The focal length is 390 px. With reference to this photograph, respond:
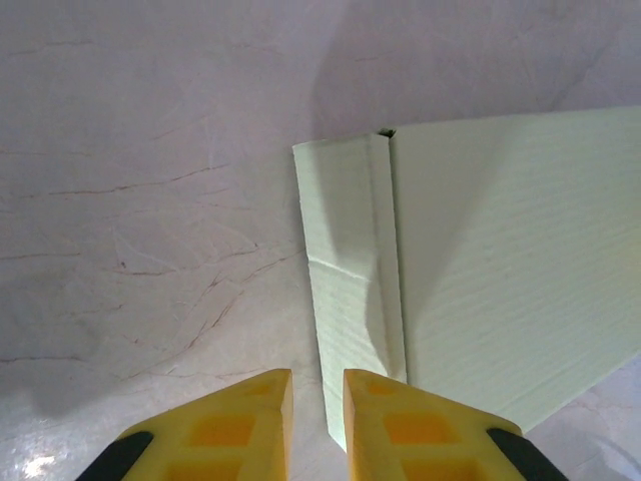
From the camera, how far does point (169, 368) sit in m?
0.111

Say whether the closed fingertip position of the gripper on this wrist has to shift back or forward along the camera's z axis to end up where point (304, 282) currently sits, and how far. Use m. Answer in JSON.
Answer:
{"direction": "forward", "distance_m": 0.037}

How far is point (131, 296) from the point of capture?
0.341 feet

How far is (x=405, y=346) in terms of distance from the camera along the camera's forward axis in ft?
0.320

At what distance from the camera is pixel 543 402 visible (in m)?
0.135

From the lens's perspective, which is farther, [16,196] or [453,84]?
[453,84]

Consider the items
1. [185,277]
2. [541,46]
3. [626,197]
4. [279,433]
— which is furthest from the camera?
[541,46]

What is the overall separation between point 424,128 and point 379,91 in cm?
5.1

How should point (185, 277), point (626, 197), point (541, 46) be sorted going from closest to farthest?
point (185, 277) → point (626, 197) → point (541, 46)

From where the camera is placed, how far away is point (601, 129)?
5.14 inches

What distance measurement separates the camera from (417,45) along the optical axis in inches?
5.53

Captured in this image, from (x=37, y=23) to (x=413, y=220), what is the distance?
0.096 metres

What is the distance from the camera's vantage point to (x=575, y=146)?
12.3cm

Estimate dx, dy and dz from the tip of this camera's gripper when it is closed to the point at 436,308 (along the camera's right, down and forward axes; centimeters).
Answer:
(3.0, -1.8, 0.8)

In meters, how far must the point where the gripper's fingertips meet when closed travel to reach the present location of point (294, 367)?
0.040

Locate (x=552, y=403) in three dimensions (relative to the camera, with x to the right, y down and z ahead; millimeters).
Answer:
(85, 58, 139)

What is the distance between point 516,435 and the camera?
0.203ft

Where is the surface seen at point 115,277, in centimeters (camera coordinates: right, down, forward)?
(-5.2, 0.9, 10.1)

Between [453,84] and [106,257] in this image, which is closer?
[106,257]

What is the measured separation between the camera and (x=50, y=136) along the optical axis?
9.1cm

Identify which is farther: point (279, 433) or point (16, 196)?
point (16, 196)

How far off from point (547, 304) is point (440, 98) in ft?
0.272

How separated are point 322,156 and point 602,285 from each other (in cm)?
11.9

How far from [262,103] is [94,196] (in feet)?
0.172

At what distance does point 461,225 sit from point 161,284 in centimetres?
8.1

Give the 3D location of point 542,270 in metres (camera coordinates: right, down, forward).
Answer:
(0.071, 0.009, 0.123)

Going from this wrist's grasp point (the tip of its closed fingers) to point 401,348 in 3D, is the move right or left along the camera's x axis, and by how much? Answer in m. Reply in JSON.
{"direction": "right", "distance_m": 0.021}
